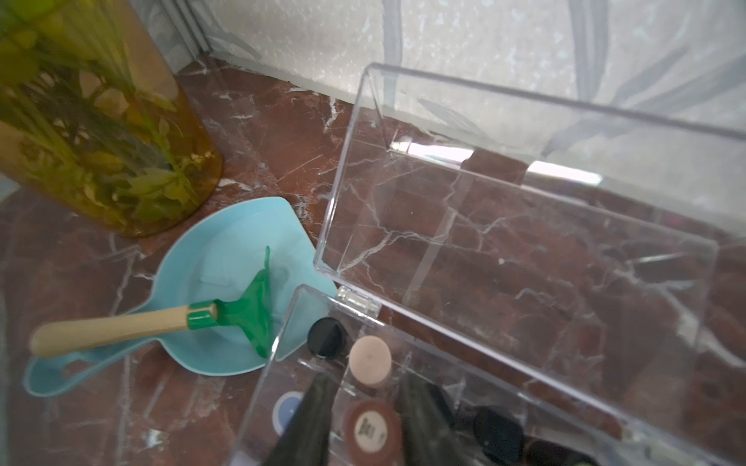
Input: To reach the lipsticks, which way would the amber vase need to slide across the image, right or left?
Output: right
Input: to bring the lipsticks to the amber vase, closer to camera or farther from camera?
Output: farther
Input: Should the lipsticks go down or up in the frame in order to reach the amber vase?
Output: up
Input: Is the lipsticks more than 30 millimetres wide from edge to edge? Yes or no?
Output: No.
